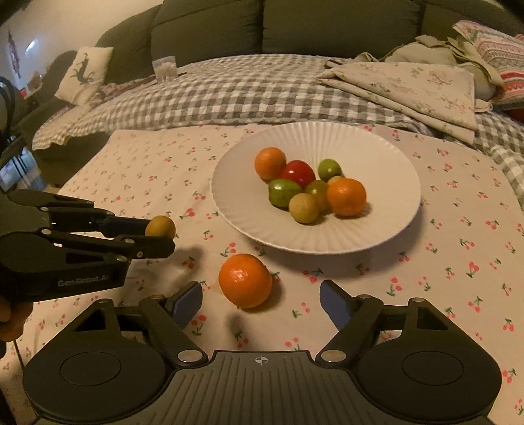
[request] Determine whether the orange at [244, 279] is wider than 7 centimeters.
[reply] nope
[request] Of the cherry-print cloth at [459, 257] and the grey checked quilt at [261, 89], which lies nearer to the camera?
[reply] cherry-print cloth
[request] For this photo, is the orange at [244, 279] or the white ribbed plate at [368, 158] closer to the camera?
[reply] orange
